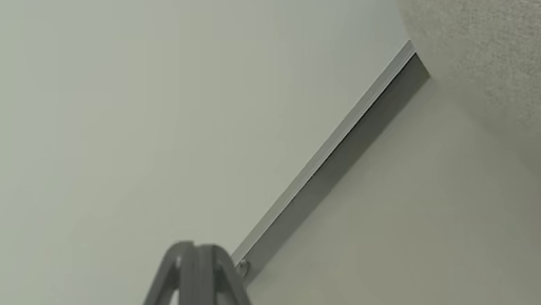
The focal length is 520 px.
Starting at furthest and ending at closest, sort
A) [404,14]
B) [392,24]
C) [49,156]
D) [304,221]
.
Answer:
1. [304,221]
2. [392,24]
3. [49,156]
4. [404,14]

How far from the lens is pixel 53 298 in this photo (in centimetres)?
72.8

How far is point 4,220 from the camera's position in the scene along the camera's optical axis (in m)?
0.65

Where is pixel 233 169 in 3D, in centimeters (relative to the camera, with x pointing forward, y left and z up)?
(72.8, 5.1, -2.4)

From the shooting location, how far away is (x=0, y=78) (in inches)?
22.52

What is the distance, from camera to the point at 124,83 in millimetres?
625

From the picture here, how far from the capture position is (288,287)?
78.9 cm

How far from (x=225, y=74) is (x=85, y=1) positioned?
18.7 cm

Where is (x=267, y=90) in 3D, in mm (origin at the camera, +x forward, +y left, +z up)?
(690, 6, 79)

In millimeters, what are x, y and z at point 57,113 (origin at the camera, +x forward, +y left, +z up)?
(612, 260, 50)

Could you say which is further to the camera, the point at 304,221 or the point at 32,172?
the point at 304,221

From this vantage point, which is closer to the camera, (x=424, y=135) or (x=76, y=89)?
(x=76, y=89)

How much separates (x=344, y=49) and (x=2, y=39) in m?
0.41

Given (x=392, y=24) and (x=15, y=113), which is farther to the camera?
(x=392, y=24)

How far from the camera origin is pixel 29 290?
709 millimetres

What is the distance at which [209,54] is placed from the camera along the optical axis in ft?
2.11

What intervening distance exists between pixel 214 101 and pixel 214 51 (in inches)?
2.54

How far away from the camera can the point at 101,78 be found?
0.61 metres

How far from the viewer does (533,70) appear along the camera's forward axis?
27.4cm

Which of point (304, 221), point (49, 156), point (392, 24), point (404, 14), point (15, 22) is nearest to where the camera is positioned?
point (404, 14)

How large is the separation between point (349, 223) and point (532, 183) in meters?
0.24

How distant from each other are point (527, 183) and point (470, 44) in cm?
32.7

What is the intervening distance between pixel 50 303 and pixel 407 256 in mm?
513
